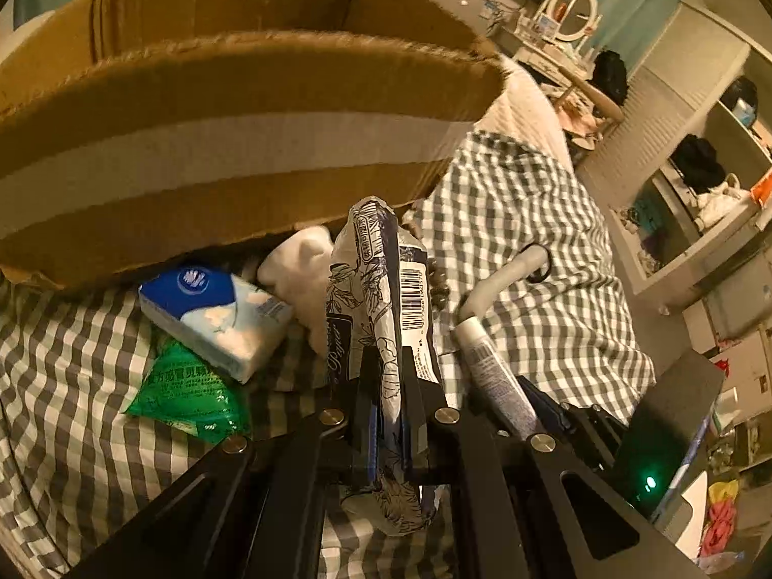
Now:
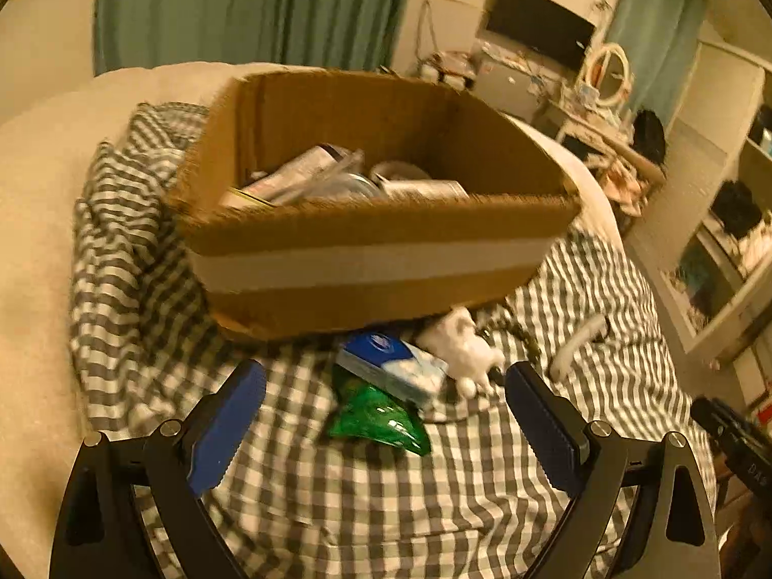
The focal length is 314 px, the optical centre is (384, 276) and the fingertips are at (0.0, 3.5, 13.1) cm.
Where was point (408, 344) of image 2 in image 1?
[239, 281]
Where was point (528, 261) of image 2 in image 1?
[425, 153]
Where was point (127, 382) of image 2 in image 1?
out of view
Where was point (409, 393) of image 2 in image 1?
[216, 356]
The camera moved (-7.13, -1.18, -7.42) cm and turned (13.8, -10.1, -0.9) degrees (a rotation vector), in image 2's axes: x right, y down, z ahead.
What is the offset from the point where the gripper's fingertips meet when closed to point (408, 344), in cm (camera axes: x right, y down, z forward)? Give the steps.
In image 1: (239, 281)
Lens distortion: too large to triangulate
Estimated depth ≈ 23.8 cm
Right of the camera ≈ 1.9 cm
Down from the camera ≈ 5.3 cm
Offset = (right, down, depth) - fingertips = (1.9, 5.3, 23.8) - (0.0, 3.5, 13.1) = (1.9, 1.8, 10.7) cm
Would the fingertips close on that exact spot? no
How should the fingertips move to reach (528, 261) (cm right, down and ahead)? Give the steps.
In image 1: (425, 153)
Lens distortion: too large to triangulate
Estimated depth ≈ 23.6 cm
Right of the camera ≈ 11.7 cm
Down from the camera ≈ -1.3 cm
Offset = (right, down, depth) - fingertips = (11.7, -1.3, 23.6) - (0.0, 3.5, 13.1) = (11.7, -4.8, 10.5) cm
Would the fingertips close on that exact spot? no
